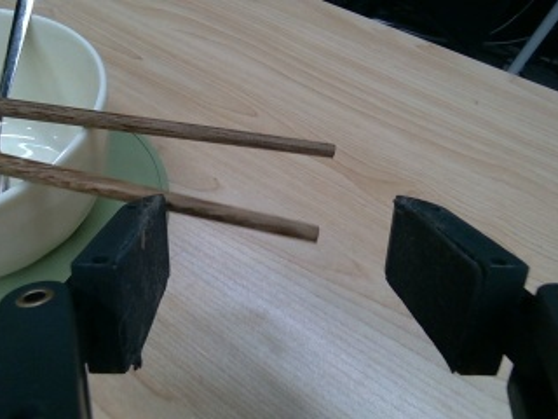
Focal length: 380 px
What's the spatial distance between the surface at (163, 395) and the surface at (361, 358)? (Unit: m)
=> 0.080
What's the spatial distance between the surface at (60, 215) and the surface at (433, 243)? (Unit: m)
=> 0.115
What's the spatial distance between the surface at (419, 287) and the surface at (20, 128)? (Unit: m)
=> 0.193
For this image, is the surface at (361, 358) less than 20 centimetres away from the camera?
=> yes
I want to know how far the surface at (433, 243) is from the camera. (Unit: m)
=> 0.084
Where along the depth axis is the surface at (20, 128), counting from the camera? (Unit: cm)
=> 17.8
